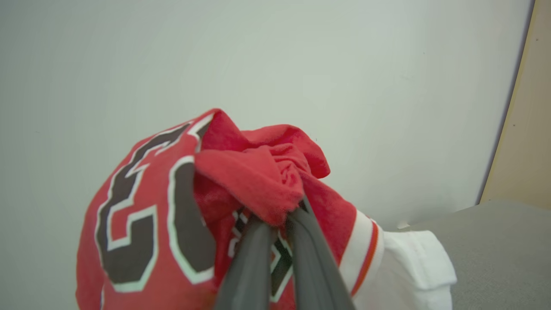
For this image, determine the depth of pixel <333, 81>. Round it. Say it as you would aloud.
sixty-six centimetres
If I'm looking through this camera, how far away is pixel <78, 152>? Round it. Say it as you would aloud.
forty-three centimetres
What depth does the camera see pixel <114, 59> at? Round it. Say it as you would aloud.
forty-two centimetres
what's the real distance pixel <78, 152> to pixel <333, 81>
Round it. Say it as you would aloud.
sixty-seven centimetres
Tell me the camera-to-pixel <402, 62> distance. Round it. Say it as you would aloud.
seventy-six centimetres
